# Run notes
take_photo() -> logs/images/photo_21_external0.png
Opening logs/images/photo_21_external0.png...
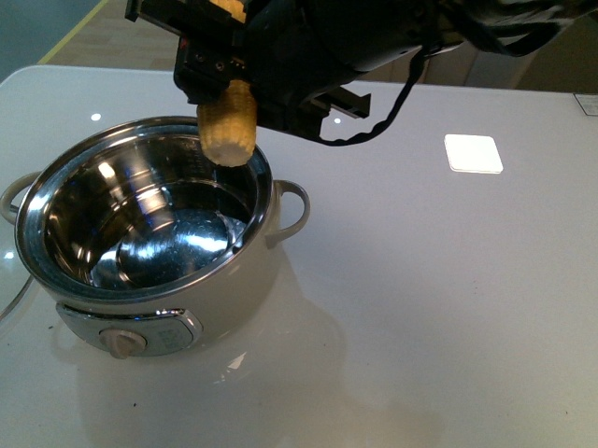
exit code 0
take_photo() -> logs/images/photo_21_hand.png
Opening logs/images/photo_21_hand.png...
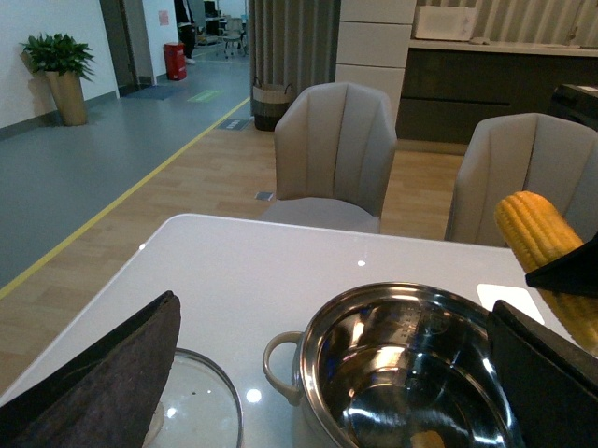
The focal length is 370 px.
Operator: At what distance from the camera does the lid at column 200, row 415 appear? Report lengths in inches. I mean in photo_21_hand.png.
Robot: approx. 17.4 inches
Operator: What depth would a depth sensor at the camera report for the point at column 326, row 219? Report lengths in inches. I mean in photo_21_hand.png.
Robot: approx. 58.1 inches
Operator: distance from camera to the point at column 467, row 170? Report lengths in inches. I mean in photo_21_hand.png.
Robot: approx. 43.2 inches
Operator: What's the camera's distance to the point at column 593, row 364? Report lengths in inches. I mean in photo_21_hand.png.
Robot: approx. 2.9 inches
